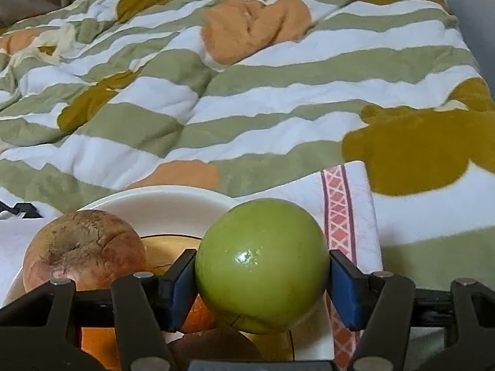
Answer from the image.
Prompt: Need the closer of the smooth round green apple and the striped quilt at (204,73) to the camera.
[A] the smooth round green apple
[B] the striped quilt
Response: [A] the smooth round green apple

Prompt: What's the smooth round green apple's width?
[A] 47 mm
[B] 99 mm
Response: [A] 47 mm

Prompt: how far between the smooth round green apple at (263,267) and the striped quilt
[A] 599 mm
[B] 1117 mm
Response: [A] 599 mm

